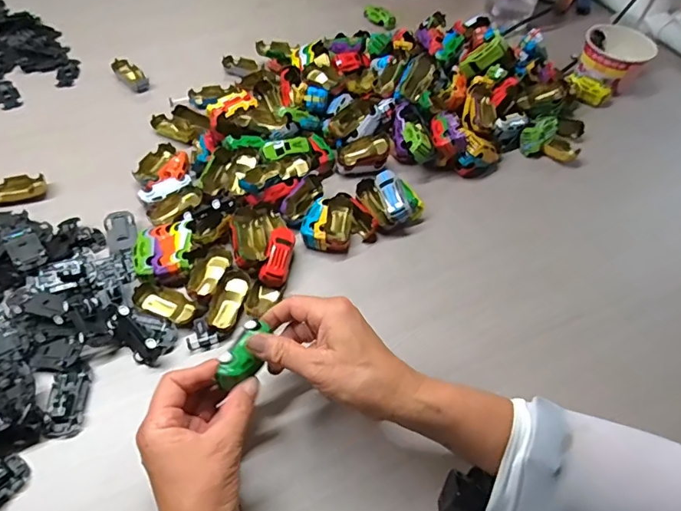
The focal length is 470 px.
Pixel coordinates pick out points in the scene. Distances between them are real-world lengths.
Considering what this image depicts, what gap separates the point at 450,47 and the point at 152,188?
44.8 centimetres

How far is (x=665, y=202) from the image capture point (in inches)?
24.16

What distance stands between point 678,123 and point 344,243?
0.507 meters

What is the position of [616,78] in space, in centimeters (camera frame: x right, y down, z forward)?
(38.6, -24.6, 69.4)

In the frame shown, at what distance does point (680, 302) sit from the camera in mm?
548

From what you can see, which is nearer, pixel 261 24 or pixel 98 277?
pixel 98 277

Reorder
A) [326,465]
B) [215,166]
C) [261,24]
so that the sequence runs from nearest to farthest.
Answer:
[326,465] < [215,166] < [261,24]

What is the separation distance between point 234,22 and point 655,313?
2.439ft

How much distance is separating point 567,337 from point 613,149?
0.300 m

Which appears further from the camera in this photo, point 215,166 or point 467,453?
point 215,166

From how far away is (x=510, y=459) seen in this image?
327 millimetres

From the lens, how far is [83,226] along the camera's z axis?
506 millimetres

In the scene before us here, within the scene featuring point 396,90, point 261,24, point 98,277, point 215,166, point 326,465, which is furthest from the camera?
point 261,24

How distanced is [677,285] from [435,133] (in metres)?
0.329

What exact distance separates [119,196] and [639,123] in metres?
0.695

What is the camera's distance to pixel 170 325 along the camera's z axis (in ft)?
1.460

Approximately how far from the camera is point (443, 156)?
1.996ft

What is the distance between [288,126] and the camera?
597 millimetres

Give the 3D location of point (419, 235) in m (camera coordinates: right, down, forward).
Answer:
(0.091, -0.023, 0.558)

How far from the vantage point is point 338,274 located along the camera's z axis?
508mm

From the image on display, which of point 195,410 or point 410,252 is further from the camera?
point 410,252

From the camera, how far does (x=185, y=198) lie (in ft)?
1.786

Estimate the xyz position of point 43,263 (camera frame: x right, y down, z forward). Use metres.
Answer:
(-0.297, 0.008, 0.458)
